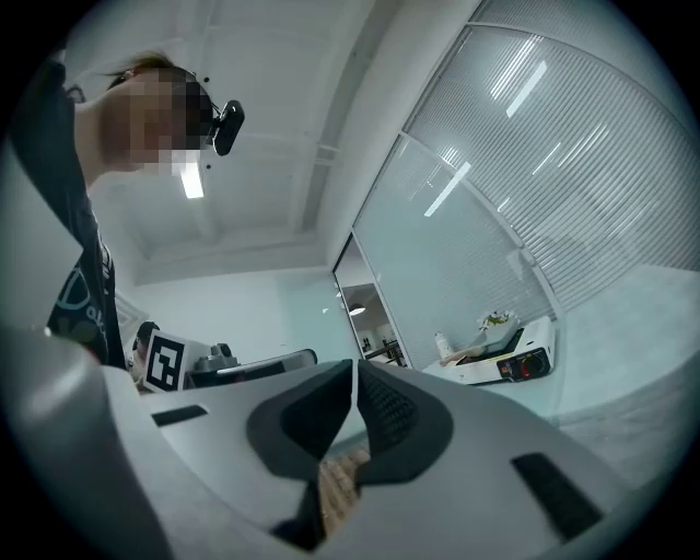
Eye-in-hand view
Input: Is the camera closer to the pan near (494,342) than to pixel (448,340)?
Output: Yes
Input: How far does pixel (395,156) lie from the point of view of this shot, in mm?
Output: 1199 mm
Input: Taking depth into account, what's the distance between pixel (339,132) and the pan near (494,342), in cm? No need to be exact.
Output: 279 cm
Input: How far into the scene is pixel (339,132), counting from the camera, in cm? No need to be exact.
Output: 190 cm
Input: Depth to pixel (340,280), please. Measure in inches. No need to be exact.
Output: 104 in
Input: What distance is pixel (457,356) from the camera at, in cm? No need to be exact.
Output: 41 cm
